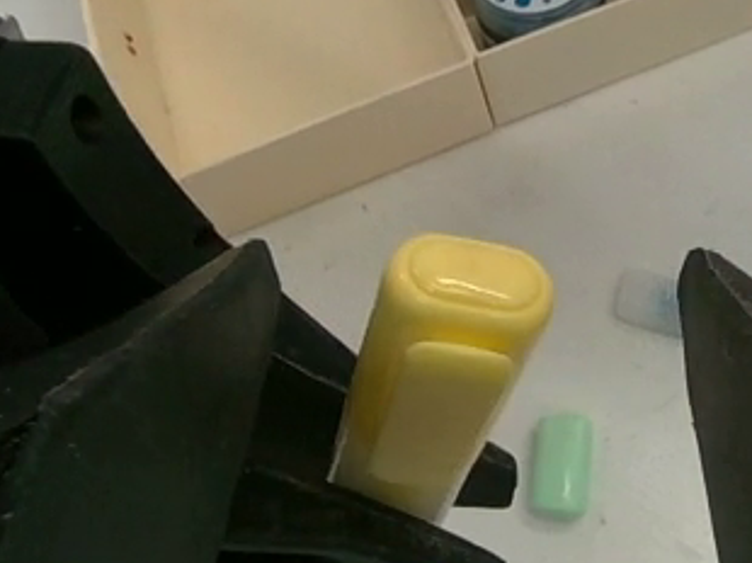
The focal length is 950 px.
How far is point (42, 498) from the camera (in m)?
0.079
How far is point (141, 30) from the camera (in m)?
0.519
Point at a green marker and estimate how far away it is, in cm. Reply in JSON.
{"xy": [566, 438], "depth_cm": 40.3}
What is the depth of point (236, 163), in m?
0.423
